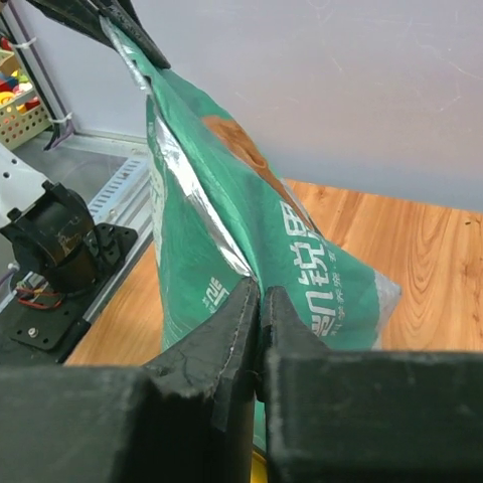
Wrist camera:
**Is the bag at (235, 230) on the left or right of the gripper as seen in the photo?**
left

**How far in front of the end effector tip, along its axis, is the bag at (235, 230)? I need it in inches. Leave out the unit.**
0.9

